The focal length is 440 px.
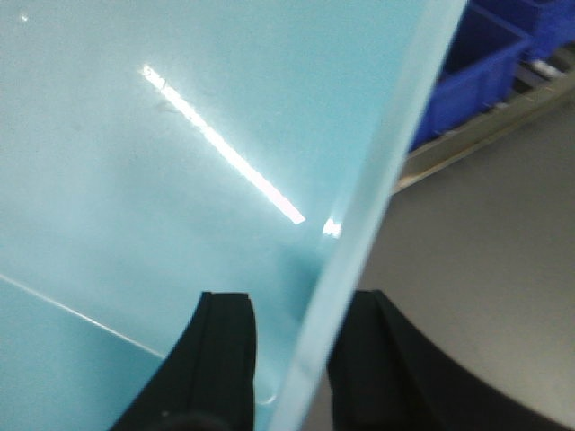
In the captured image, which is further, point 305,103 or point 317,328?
point 305,103

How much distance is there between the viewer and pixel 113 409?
0.677 ft

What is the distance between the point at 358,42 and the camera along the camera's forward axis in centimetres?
19.6

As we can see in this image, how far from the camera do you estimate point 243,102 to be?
193mm

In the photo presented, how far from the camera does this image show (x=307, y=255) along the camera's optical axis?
0.715 ft

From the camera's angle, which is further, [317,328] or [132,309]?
[132,309]

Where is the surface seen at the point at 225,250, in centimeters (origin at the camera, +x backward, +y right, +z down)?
(-20.3, -2.8, 2.3)

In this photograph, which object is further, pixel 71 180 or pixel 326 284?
pixel 71 180

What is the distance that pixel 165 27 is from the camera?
0.195 metres

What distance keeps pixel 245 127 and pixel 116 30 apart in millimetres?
71

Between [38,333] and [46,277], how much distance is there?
0.027 metres

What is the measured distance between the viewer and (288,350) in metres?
0.232

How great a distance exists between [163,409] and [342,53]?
6.47 inches

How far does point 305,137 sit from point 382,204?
0.094 metres

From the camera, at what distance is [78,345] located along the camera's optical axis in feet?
0.705

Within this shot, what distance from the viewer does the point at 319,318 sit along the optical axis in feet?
0.309

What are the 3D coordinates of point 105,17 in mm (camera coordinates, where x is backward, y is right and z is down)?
(-196, -79, -81)

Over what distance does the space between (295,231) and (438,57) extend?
112mm

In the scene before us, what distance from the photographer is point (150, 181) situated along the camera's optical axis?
7.76 inches

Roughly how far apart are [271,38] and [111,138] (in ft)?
0.275

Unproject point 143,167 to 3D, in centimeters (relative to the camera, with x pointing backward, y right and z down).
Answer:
(-19.7, -6.4, -1.5)
